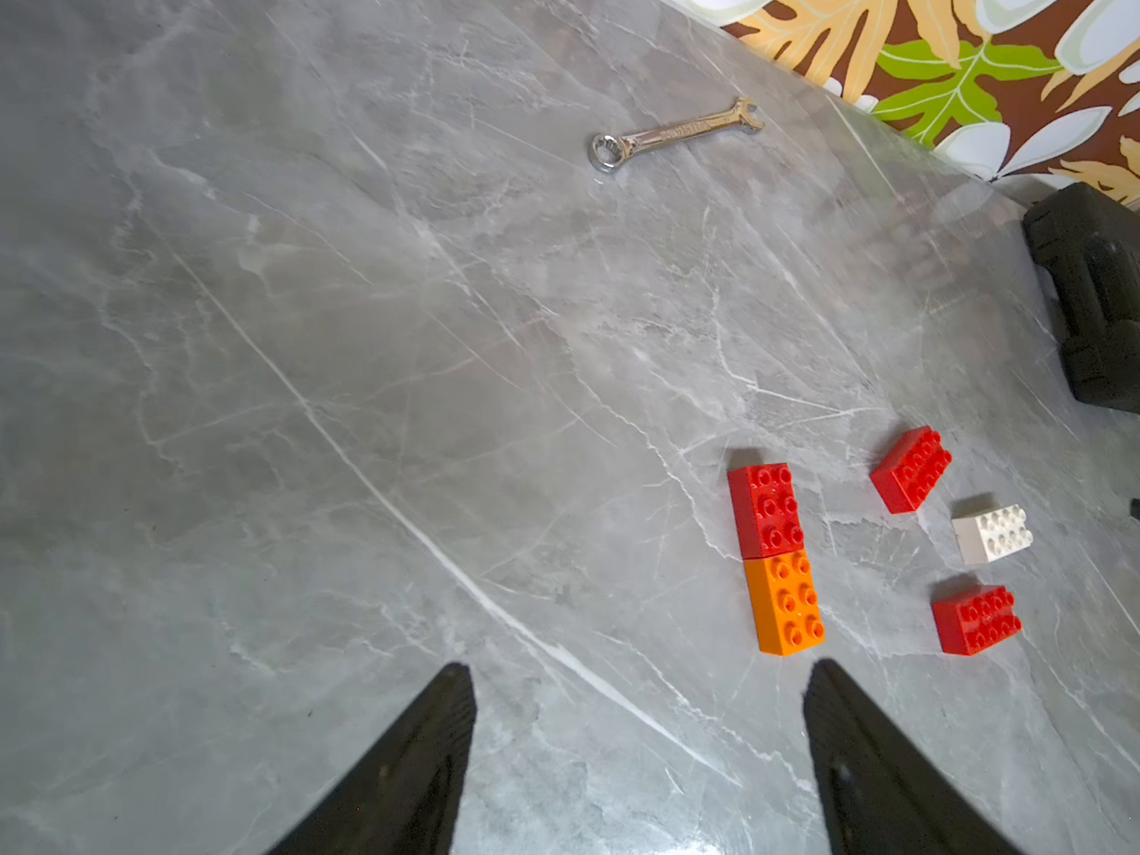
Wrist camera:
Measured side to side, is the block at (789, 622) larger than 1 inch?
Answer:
yes
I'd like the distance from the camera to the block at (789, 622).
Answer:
10.5 inches
